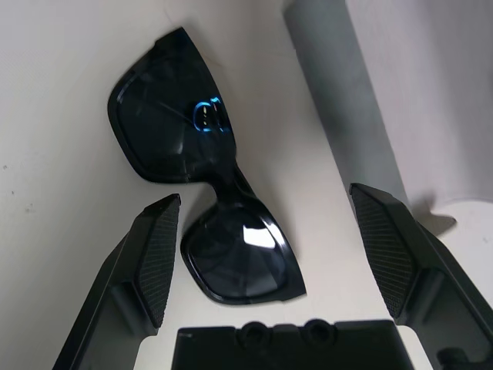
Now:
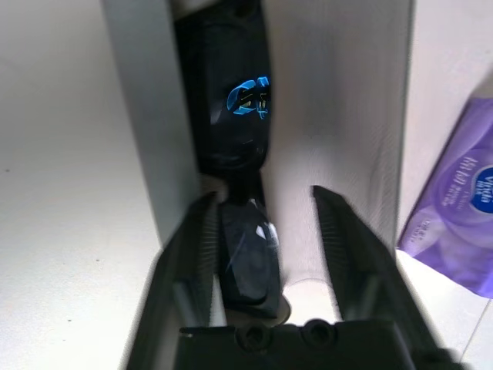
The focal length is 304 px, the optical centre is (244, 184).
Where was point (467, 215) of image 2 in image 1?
out of view
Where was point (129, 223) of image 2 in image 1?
[309, 180]
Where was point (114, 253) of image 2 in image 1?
[302, 208]
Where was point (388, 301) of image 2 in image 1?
on the gripper
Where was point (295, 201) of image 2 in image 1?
[425, 144]
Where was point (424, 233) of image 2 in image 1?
out of view
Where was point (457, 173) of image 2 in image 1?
out of view
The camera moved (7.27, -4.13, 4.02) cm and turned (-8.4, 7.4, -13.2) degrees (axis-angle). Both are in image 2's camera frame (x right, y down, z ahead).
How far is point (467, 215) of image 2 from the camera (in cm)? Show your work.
Match in image 1: out of view, so can't triangulate
Depth ≈ 19.1 cm
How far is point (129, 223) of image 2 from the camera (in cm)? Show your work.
Match in image 1: (309, 180)
Lens distortion: small
Corrected for the turn = (309, 180) rotated by (8.4, -7.4, 13.2) degrees = (274, 146)
Parallax in x = 274 − 129 = 145 px
Pixels from centre = 274 − 244 = 30 px
Depth = (focal length × move right − pixels from centre × move ahead) ÷ parallax = (304 × 7.27 − 30 × 4.02) ÷ 145 = (2210.08 − 120.6) ÷ 145 = 2089.48 ÷ 145 = 14.4 cm
